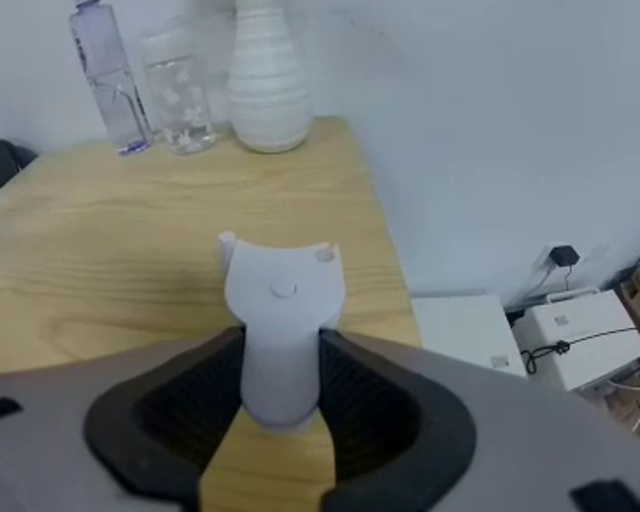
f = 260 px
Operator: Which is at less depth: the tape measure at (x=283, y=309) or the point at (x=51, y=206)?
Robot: The tape measure at (x=283, y=309).
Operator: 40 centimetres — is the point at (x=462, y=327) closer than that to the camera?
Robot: No.
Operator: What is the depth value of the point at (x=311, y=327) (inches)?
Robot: 4.4 inches.
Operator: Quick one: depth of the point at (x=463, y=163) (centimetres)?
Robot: 43.7 centimetres.
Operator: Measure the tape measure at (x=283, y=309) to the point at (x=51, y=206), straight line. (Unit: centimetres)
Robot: 34.4 centimetres.
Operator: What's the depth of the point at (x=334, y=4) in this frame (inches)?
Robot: 9.8 inches.
